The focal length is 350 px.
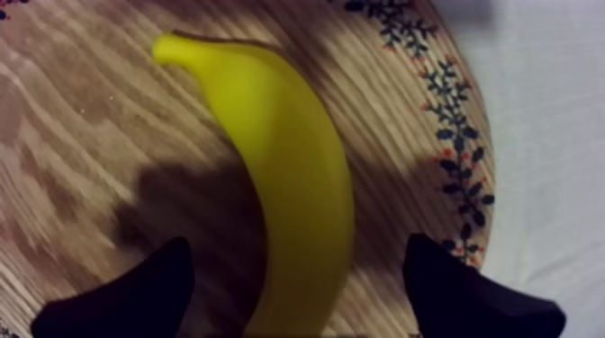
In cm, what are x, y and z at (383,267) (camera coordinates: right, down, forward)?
(3.2, 4.3, 14.8)

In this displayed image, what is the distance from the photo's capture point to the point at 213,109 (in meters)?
0.106

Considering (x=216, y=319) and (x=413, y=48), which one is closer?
(x=413, y=48)

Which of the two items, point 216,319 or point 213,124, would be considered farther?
point 216,319

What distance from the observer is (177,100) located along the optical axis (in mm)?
126

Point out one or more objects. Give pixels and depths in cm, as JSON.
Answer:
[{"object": "round wooden board", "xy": [81, 135], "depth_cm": 12.4}, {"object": "banana", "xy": [288, 162], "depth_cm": 10.7}]

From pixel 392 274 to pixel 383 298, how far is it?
0.013 meters

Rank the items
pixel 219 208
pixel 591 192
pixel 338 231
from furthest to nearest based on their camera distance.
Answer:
pixel 591 192 → pixel 219 208 → pixel 338 231

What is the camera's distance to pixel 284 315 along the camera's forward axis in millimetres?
119

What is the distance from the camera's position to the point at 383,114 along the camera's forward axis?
132 mm

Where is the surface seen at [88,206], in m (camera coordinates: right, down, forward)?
(-0.099, 0.016, 0.131)

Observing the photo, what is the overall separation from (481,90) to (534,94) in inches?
1.33

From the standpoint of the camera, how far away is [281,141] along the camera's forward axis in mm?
106

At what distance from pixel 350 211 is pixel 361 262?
43mm

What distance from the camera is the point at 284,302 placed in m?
0.118

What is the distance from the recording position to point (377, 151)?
13.6cm

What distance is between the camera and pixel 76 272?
137 millimetres

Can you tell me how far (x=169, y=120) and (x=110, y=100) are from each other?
0.091ft
